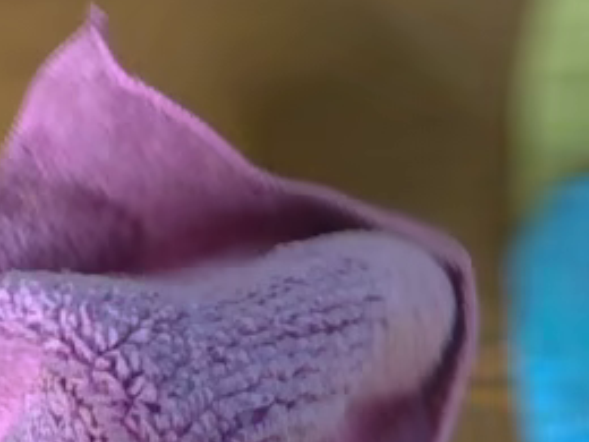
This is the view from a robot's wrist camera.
The estimated depth of the surface at 372,134 from the camera is 434 mm.
Seen from the camera, the surface at 449,103 lies at a depth of 444 mm.
The image puts the surface at 524,307 at a depth of 413 mm.
The surface at 524,307 and the surface at 470,438 are 75 mm apart.
From the viewpoint of this photo, the surface at 241,32 is 438 mm away.
The surface at 470,438 has a depth from the camera of 405 mm.
The depth of the surface at 180,105 is 424 mm.
The surface at 173,62 lies at roughly 429 mm from the camera.
